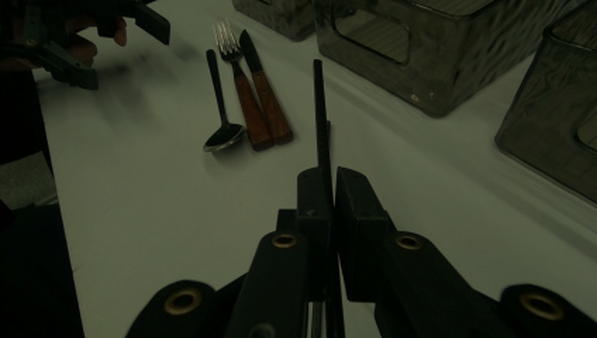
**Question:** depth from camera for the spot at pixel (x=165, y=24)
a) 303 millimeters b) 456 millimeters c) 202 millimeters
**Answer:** a

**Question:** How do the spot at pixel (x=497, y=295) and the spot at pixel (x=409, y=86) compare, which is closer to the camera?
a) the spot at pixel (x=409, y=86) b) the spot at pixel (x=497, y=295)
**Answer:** b

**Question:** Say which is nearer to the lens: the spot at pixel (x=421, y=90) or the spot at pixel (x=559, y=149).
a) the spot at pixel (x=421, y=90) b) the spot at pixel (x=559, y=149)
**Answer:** b

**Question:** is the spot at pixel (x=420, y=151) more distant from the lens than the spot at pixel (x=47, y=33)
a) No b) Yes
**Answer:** a

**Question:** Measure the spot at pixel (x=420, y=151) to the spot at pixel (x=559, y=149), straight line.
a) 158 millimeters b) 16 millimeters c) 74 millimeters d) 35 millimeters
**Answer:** c

